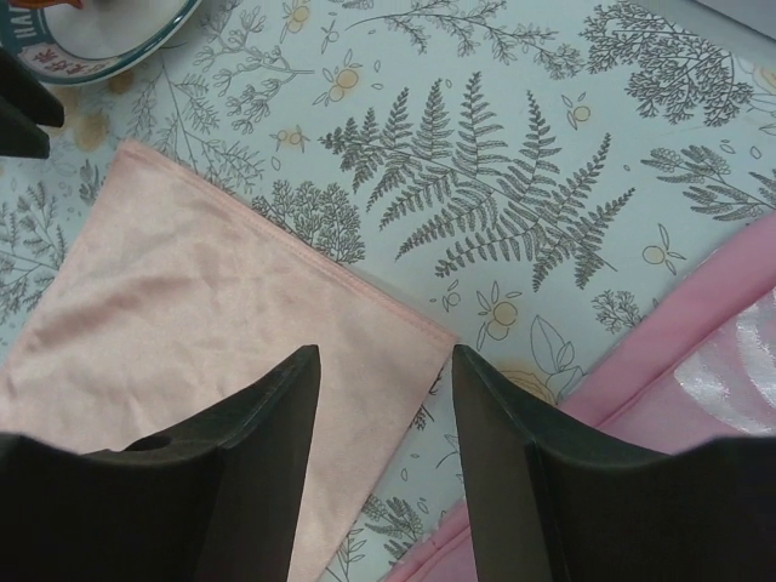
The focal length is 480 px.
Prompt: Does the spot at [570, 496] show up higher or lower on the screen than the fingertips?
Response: Lower.

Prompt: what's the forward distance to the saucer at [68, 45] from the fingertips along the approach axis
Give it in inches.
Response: Approximately 10.2 inches.

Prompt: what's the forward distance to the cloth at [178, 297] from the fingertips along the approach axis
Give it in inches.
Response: Approximately 3.6 inches.

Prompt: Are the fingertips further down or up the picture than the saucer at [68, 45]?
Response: Down.

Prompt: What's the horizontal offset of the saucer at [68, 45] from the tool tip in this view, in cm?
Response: 22.0 centimeters left.

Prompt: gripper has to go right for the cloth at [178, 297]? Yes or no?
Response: No.

